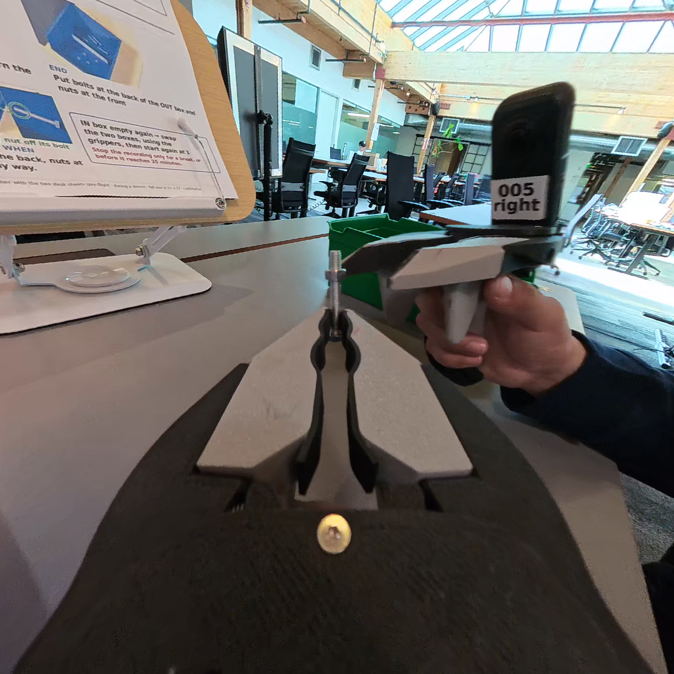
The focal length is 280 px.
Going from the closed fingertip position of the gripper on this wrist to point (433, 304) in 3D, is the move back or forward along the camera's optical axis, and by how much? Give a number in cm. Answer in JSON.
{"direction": "forward", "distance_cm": 5.9}

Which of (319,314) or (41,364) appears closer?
(319,314)

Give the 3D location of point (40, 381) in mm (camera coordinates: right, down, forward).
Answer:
(-235, 35, 224)

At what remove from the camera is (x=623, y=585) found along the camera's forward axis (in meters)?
0.17

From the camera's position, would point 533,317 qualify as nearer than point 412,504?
No

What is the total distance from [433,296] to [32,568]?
10.52 inches

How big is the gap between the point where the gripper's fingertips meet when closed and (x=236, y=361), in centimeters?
16.7

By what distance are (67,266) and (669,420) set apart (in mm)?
654

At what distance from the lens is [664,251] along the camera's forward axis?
14.689ft

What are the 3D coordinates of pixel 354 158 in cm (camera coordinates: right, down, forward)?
(21.5, -226.0, 357.3)

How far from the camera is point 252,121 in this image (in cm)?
80.9

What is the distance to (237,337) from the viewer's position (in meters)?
0.31

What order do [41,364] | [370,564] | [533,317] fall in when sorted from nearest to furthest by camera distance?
[370,564], [533,317], [41,364]

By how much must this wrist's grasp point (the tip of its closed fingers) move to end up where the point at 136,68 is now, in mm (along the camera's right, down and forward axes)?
(-196, -249, 124)

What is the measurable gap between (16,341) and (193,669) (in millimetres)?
350

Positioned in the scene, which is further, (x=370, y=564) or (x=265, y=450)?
(x=265, y=450)

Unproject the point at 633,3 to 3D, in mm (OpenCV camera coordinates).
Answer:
(4797, -5406, 4581)

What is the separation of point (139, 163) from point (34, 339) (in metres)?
0.19

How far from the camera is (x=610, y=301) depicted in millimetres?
3321

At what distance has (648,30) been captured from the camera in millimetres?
4695

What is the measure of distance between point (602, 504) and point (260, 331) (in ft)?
1.10

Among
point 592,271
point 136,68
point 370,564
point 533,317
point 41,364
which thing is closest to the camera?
point 370,564

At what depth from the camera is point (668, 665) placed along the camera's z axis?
0.22 metres

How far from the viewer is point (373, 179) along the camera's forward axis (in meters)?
4.32

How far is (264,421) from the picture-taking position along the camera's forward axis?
0.07 meters

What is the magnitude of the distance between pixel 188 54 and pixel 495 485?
47.6cm

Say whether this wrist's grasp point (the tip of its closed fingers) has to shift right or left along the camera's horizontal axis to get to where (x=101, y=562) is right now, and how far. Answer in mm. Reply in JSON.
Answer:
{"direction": "left", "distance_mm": 40}
